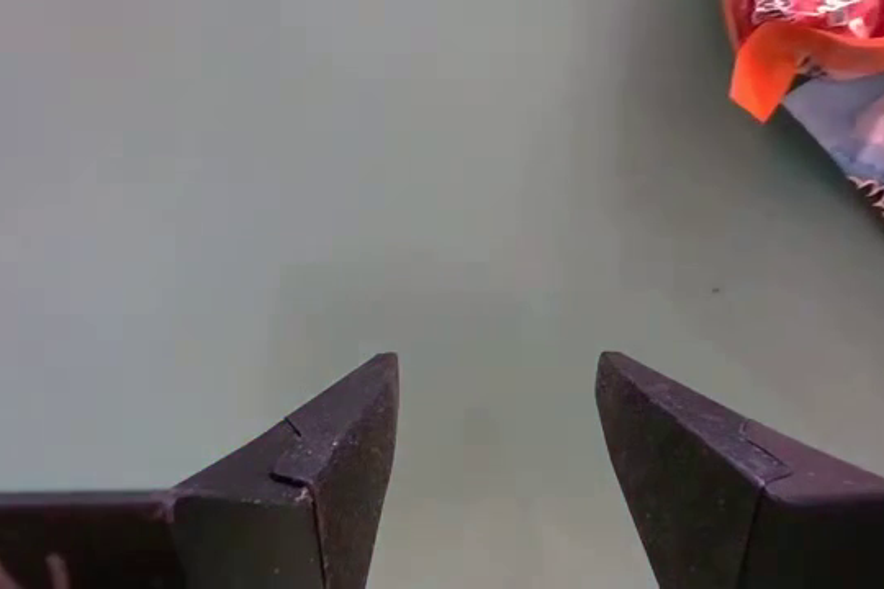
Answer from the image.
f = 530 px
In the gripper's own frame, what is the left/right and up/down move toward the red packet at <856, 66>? Right by 2.5 in / up by 2.4 in
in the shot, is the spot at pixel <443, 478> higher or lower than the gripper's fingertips Lower
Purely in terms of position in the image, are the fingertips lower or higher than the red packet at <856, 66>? Lower
